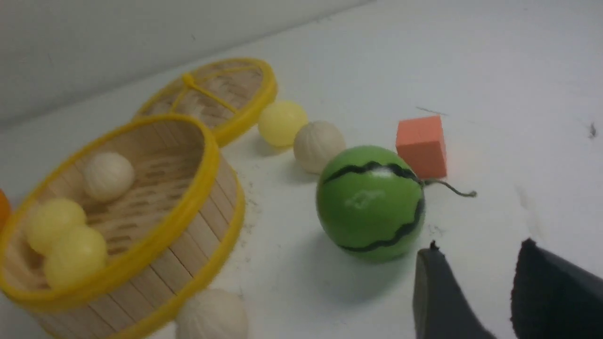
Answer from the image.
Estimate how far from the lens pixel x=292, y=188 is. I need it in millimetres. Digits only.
405
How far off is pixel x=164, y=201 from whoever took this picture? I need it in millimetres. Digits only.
416
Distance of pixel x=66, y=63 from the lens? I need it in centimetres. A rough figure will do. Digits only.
77
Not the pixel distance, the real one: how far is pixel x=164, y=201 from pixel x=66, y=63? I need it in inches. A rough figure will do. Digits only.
20
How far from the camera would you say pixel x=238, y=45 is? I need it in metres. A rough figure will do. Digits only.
0.75
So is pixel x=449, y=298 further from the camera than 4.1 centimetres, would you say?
yep
